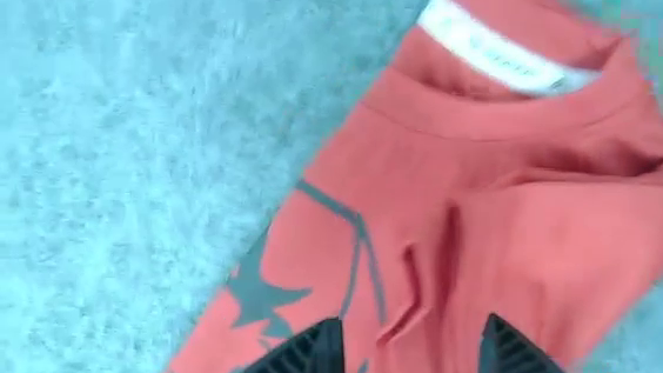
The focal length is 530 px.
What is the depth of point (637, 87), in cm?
18.7
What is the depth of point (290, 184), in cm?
21.7
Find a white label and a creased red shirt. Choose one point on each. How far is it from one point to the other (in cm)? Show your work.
White label: at (494, 58), depth ≈ 19.5 cm
Creased red shirt: at (506, 198), depth ≈ 17.8 cm
Offset in the image plane ≈ 5.3 cm
Depth offset = 19.5 − 17.8 = 1.7 cm
Total distance = √(offset in the image plane² + depth offset²) = √(5.3² + 1.7²) = 5.6 cm
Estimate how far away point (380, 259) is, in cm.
19.7
